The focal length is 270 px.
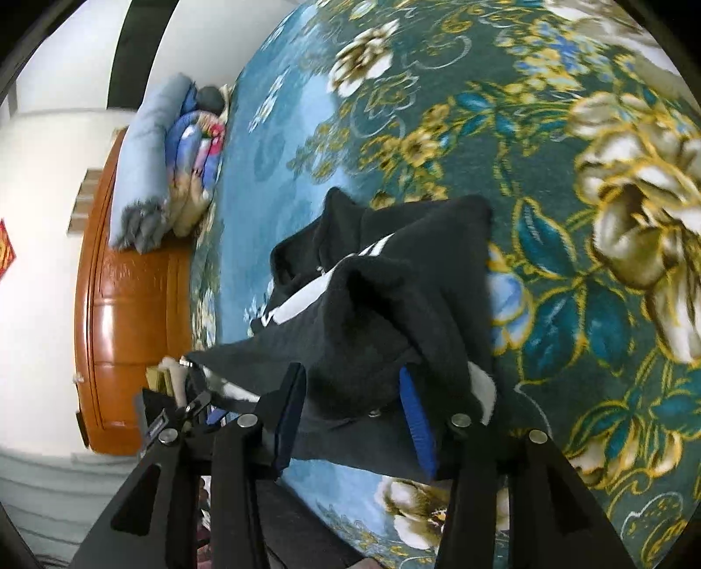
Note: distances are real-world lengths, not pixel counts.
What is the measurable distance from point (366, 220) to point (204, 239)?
0.888 m

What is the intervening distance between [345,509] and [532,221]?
378mm

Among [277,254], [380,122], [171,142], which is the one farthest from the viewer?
[171,142]

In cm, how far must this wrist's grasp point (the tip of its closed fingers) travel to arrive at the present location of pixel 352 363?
0.7

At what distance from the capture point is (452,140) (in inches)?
7.50

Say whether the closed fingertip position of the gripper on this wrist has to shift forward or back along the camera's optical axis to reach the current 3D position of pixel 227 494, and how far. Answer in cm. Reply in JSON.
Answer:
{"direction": "back", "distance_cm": 8.2}

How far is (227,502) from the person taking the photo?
45 millimetres

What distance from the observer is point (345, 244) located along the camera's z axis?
0.844 feet

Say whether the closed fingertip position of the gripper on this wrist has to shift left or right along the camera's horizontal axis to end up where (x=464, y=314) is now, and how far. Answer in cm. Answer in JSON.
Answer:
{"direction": "right", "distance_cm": 7.7}

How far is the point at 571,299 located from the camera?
4.99 inches

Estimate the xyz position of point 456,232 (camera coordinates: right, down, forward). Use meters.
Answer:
(0.075, -0.048, 0.175)

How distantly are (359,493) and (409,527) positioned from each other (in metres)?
0.079

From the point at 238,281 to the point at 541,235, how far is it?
1.882 feet

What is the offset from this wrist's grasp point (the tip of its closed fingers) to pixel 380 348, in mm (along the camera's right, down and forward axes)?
(14, -12, 8)

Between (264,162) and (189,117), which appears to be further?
(189,117)

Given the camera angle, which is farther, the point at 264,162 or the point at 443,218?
the point at 264,162

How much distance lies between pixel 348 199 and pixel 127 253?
117.5 cm

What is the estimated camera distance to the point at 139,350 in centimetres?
88.9

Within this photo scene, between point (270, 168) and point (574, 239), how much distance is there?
0.513 m

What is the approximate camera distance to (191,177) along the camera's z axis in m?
0.803

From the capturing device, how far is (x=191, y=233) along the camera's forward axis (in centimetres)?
108.0

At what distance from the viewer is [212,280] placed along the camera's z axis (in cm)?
77.0

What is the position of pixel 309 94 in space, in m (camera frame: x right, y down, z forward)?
(-0.073, -0.376, 0.380)

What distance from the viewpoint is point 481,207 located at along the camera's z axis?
0.562 ft

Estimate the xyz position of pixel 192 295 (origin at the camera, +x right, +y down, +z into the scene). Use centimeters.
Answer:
(-66.2, -2.2, 100.0)

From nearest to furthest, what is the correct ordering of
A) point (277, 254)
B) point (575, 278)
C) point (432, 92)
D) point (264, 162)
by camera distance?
point (575, 278) < point (432, 92) < point (277, 254) < point (264, 162)
